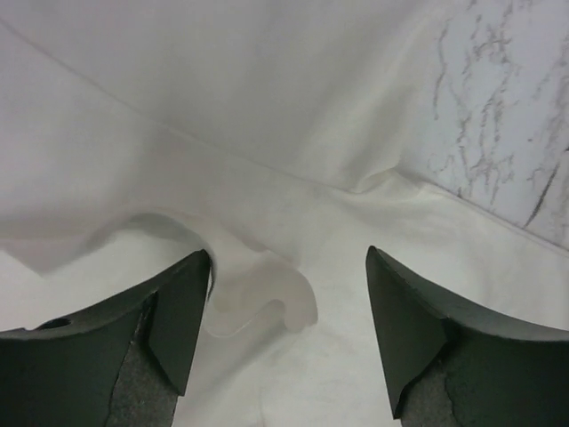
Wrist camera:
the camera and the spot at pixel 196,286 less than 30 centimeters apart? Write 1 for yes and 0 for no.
1
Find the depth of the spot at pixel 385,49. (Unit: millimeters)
Estimated at 179 millimeters.
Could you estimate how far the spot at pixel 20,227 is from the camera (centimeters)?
16.0 centimeters or so.
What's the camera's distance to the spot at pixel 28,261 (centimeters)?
Somewhere near 16.6 centimeters.
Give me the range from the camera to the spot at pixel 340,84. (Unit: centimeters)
Depth: 17.9 centimeters.
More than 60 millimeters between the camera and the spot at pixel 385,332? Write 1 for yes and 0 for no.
1
